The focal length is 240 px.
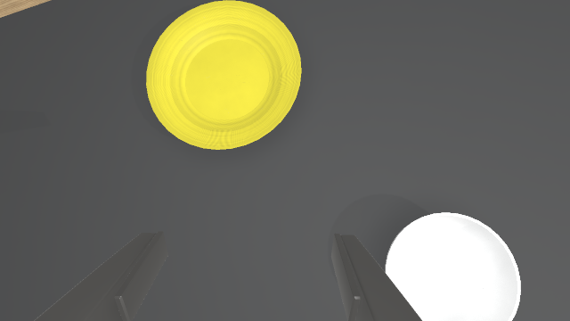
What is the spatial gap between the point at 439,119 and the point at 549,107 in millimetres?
136

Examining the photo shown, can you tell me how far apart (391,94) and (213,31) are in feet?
0.859

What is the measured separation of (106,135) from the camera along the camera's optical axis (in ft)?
1.127

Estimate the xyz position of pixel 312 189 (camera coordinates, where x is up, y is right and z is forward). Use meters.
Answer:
(-0.038, 0.035, 0.315)

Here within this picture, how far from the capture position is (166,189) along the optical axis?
32.8cm

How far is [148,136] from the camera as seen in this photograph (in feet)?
1.113

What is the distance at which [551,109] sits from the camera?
31.0cm

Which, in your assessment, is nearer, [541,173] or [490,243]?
[490,243]

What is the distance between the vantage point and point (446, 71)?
32.5 centimetres

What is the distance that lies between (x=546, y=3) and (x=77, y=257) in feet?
2.348

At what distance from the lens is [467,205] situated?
0.301 m

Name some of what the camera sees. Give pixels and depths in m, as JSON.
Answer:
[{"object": "plate", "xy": [223, 75], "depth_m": 0.340}, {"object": "bowl", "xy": [454, 269], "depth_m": 0.288}]

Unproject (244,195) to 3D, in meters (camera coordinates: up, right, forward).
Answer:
(-0.046, -0.053, 0.320)

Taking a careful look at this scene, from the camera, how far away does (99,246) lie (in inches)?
12.73

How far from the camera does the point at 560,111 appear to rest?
1.012ft

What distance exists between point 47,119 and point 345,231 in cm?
44.8

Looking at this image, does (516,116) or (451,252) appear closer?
(451,252)
